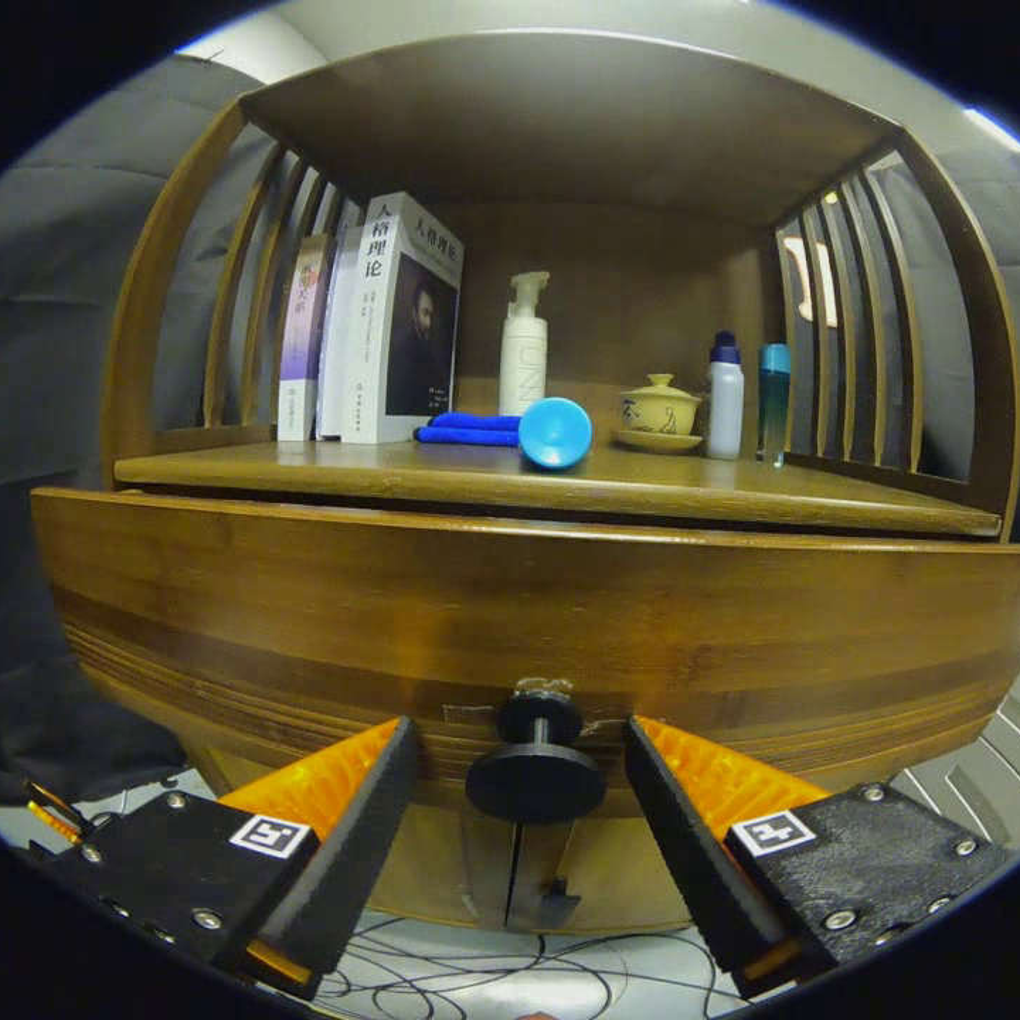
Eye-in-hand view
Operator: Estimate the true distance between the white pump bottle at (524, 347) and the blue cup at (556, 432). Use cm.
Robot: Roughly 25.9cm.
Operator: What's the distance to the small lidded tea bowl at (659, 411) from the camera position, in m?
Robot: Roughly 0.387m.
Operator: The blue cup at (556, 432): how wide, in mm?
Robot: Roughly 31mm.
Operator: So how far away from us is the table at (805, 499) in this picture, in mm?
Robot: Roughly 178mm.
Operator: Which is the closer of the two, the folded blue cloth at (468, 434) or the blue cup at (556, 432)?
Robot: The blue cup.
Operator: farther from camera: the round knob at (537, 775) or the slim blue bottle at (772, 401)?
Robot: The slim blue bottle.
